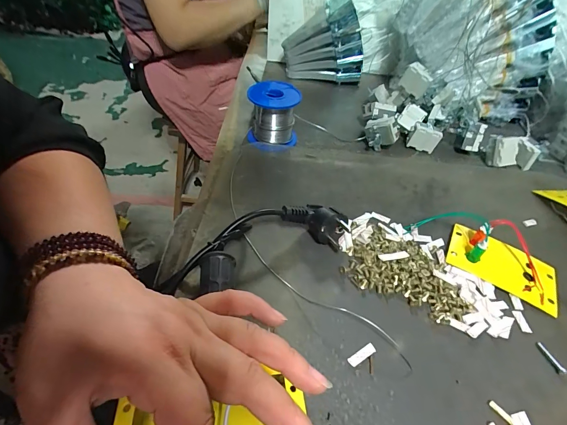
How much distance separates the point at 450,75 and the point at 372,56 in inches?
7.49

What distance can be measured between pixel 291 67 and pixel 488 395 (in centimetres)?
53.5

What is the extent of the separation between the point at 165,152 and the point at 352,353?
1.676 metres

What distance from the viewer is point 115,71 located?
196.7 centimetres

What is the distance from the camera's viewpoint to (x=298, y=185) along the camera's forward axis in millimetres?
357

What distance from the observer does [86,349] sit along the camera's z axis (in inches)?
5.32

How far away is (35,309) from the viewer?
148mm

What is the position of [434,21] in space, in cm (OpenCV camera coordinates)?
(21.9, -27.8, 45.1)

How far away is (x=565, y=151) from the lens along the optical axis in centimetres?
44.6

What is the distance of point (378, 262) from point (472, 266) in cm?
8.8

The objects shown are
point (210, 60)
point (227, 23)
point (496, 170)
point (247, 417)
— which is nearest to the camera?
point (247, 417)

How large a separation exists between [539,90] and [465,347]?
1.488 feet

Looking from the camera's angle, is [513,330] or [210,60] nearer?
[513,330]

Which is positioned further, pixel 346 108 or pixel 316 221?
pixel 346 108

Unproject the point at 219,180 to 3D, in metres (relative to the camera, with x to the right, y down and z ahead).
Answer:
(-0.073, -0.036, 0.353)

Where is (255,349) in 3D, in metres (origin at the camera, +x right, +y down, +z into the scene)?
(-0.015, 0.075, 0.170)

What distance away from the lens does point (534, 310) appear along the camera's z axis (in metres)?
0.266

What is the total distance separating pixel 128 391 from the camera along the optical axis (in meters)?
0.132

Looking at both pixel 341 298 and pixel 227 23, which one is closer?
pixel 341 298

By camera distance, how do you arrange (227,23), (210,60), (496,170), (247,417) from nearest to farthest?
(247,417), (496,170), (227,23), (210,60)

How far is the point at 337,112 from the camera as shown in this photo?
496 mm

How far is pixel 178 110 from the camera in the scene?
89.6 cm

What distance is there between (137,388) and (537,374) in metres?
0.272
